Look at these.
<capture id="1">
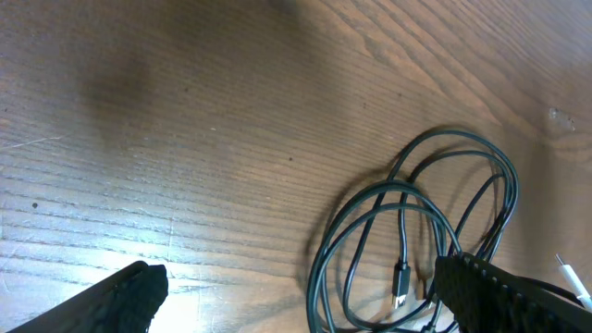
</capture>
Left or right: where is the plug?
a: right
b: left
a

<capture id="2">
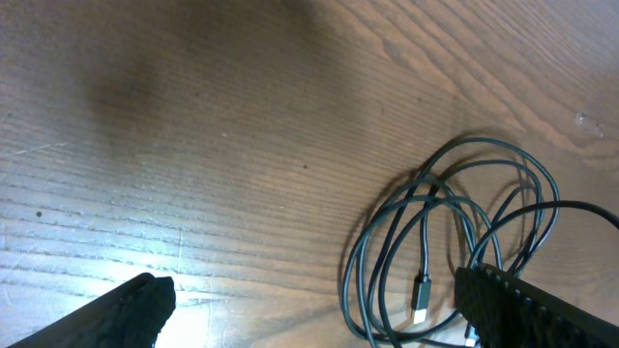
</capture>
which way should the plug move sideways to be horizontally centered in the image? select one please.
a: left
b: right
a

